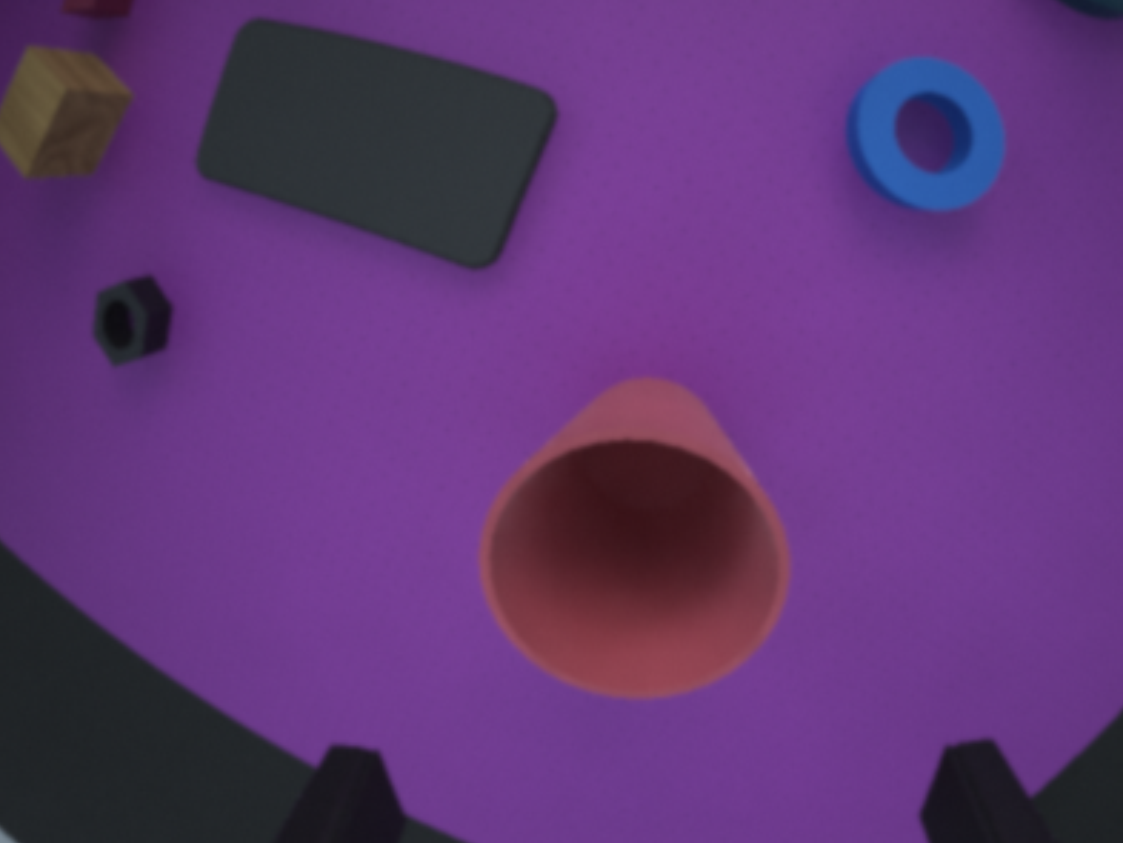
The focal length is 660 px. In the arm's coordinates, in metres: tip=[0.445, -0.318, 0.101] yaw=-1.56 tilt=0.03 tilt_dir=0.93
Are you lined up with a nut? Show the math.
Nut: at (118, 324)
Going straight down, the gripper lands at: (670, 456)
Gap right in the image ~ -0.271 m
Gap up in the image ~ 0.078 m
Image right, in the arm's axes = (cos(yaw), sin(yaw)) = (cos(-1.56), sin(-1.56)) = (0.011, -1.000)
Image up, in the arm's axes = (-sin(yaw), cos(yaw)) = (1.000, 0.011)
Move = gap right * image right + gap up * image up = -0.271 * (0.011, -1.000) + 0.078 * (1.000, 0.011) = (0.075, 0.272) m
New position = tip + move = (0.445, -0.318) + (0.075, 0.272) = (0.520, -0.046) m
Distance to move = sqrt(0.075**2 + 0.272**2) = 0.282 m
Lined up (within 0.02 m)? 0.282 >= 0.02, so no
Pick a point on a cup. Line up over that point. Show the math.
Cup: at (635, 550)
Going straight down, the gripper lands at: (670, 456)
Gap right in the image ~ -0.013 m
Gap up in the image ~ -0.028 m
Image right, in the arm's axes = (cos(yaw), sin(yaw)) = (cos(-1.56), sin(-1.56)) = (0.011, -1.000)
Image up, in the arm's axes = (-sin(yaw), cos(yaw)) = (1.000, 0.011)
Move = gap right * image right + gap up * image up = -0.013 * (0.011, -1.000) + (-0.028) * (1.000, 0.011) = (-0.028, 0.013) m
New position = tip + move = (0.445, -0.318) + (-0.028, 0.013) = (0.417, -0.305) m
Distance to move = sqrt((-0.028)**2 + 0.013**2) = 0.031 m
Already lined up (within 0.02 m)? 0.031 >= 0.02, so no
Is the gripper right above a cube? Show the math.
Cube: at (58, 112)
Going straight down, the gripper lands at: (670, 456)
Gap right in the image ~ -0.264 m
Gap up in the image ~ 0.184 m
Image right, in the arm's axes = (cos(yaw), sin(yaw)) = (cos(-1.56), sin(-1.56)) = (0.011, -1.000)
Image up, in the arm's axes = (-sin(yaw), cos(yaw)) = (1.000, 0.011)
Move = gap right * image right + gap up * image up = -0.264 * (0.011, -1.000) + 0.184 * (1.000, 0.011) = (0.181, 0.266) m
New position = tip + move = (0.445, -0.318) + (0.181, 0.266) = (0.626, -0.052) m
Distance to move = sqrt(0.181**2 + 0.266**2) = 0.322 m
Lined up (within 0.02 m)? 0.322 >= 0.02, so no
